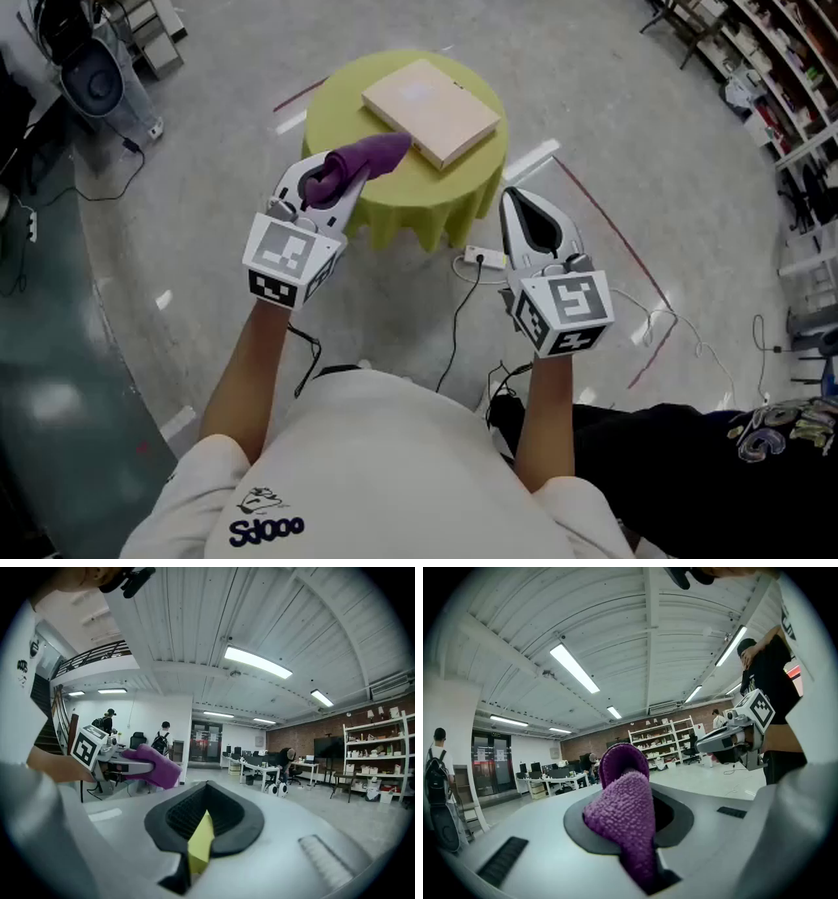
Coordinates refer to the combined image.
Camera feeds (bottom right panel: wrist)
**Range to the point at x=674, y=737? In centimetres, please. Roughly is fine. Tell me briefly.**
From the viewpoint of this photo, the point at x=674, y=737 is 377 centimetres away.

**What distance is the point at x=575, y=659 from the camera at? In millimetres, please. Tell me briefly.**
The point at x=575, y=659 lies at roughly 970 millimetres from the camera.

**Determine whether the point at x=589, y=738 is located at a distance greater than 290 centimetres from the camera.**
Yes

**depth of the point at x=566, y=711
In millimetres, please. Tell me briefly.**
The point at x=566, y=711 appears at a camera distance of 2781 millimetres.

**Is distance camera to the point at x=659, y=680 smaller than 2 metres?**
No

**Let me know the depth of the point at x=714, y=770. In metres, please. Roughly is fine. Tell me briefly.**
Looking through the camera, the point at x=714, y=770 is about 1.97 metres away.

